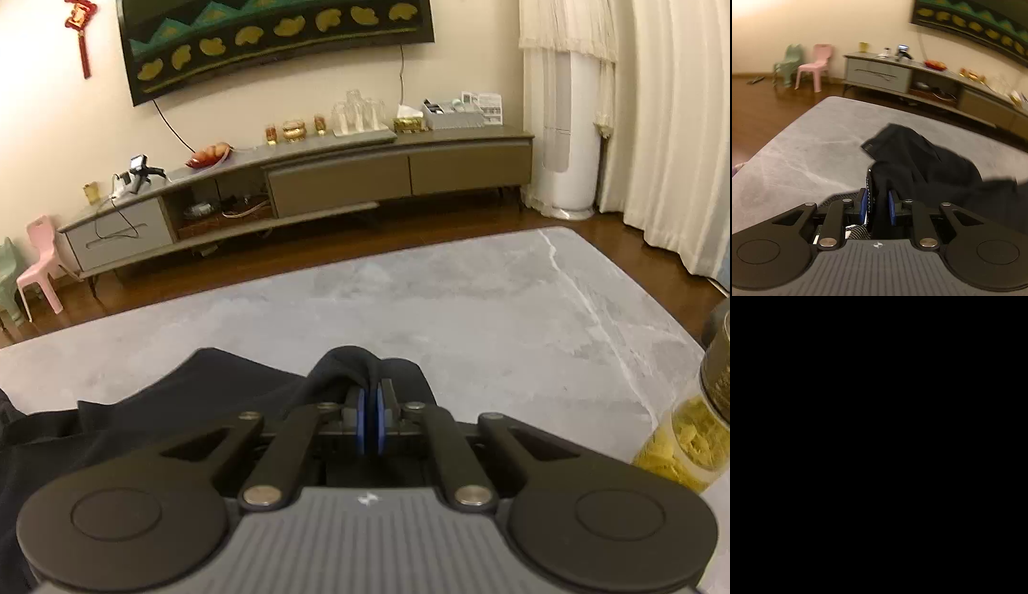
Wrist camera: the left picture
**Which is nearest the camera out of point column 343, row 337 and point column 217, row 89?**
point column 343, row 337

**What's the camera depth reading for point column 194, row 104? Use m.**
1.43 m

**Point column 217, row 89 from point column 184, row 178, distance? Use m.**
0.49 m

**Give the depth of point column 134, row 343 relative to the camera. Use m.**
0.43 m

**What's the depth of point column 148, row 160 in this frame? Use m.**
1.53 m

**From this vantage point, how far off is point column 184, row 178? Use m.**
1.37 m

